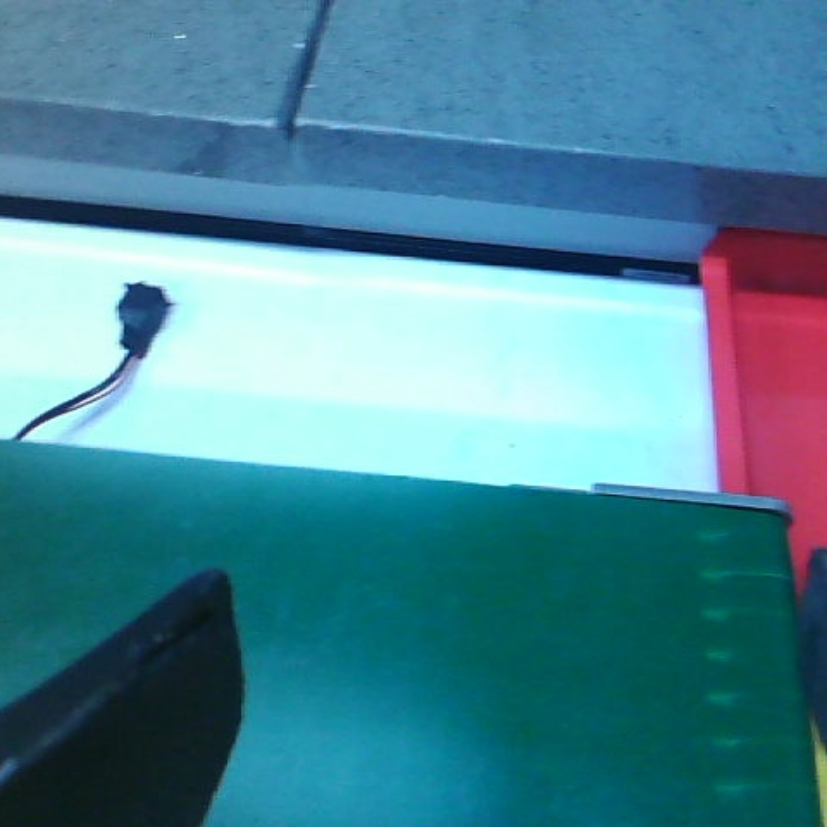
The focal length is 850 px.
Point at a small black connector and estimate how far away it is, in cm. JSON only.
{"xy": [143, 309], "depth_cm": 44.2}
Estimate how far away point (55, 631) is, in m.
0.292
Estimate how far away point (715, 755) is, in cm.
28.2
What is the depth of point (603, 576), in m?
0.312
